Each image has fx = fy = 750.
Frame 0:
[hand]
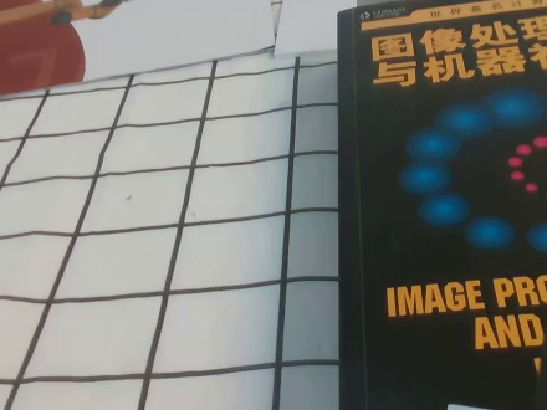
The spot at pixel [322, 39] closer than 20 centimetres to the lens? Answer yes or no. no
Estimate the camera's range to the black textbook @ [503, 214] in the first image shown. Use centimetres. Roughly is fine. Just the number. 26
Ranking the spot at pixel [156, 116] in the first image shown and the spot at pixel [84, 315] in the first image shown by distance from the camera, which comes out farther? spot at pixel [156, 116] in the first image shown
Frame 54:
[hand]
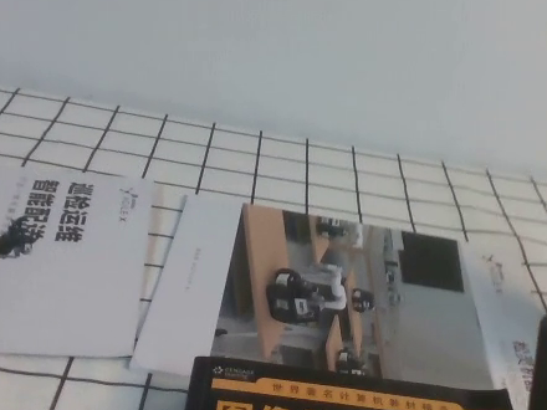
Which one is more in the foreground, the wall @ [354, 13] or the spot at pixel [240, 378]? spot at pixel [240, 378]
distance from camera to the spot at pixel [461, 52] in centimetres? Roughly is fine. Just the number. 75
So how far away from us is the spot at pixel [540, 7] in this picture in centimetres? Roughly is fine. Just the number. 72
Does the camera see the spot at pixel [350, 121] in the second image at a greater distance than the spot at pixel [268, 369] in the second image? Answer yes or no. yes
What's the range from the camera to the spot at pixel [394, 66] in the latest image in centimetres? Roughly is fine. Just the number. 76
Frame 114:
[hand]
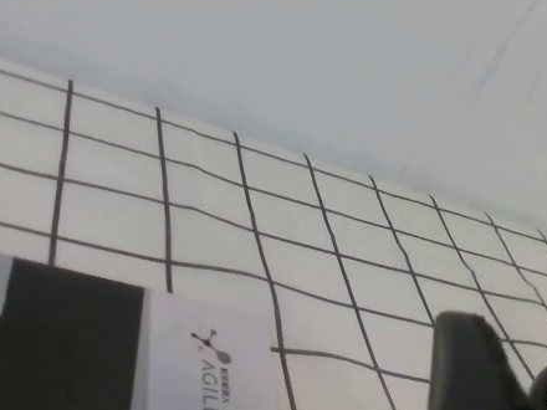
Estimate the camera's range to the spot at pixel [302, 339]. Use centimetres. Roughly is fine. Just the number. 35
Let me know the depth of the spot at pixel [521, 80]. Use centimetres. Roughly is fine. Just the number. 50
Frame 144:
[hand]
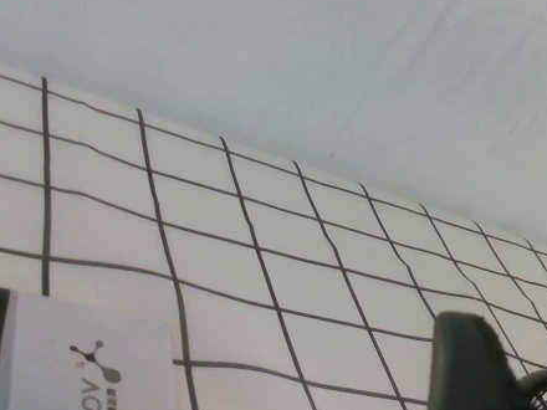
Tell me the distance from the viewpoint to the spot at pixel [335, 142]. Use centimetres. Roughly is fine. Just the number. 48
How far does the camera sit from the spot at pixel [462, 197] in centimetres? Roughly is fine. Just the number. 53
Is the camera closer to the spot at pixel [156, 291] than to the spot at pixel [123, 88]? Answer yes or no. yes
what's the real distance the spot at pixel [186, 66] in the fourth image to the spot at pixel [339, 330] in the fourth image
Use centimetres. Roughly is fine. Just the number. 17
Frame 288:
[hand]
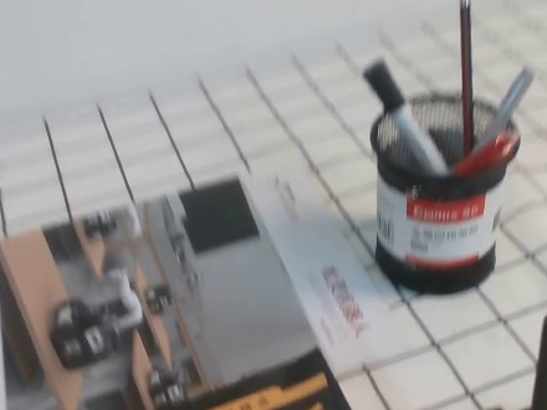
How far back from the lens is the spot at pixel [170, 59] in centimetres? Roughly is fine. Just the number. 74
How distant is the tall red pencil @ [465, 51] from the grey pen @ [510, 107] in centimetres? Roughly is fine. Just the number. 5
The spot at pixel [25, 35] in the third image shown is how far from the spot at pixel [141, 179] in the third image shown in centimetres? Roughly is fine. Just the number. 11
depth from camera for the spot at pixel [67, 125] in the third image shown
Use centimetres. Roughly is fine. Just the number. 42
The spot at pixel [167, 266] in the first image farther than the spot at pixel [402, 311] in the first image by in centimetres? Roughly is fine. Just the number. 9
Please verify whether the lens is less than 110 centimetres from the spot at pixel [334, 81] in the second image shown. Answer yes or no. yes
